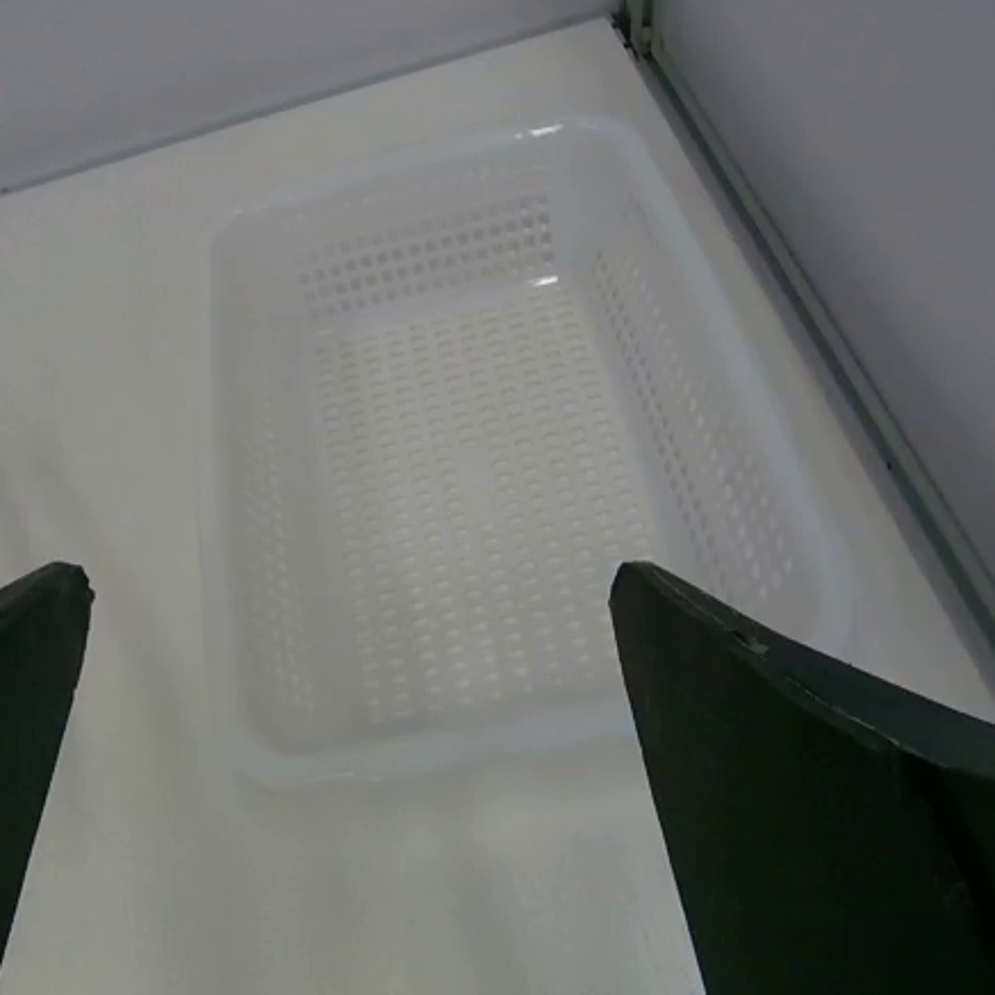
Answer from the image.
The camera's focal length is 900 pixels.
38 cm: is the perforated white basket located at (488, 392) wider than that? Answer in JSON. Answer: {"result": false}
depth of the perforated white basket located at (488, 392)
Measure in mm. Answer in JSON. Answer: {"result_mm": 554}
